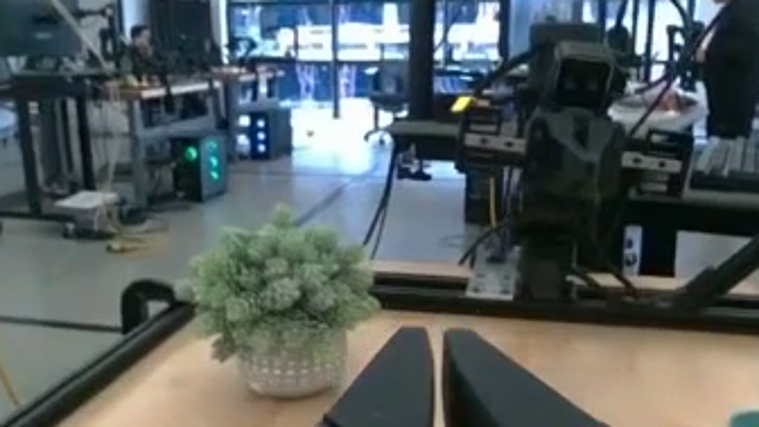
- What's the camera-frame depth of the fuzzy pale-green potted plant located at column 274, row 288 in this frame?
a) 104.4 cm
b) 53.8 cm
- b
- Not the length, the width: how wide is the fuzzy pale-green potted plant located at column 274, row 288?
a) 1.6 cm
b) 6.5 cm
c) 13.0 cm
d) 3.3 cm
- c
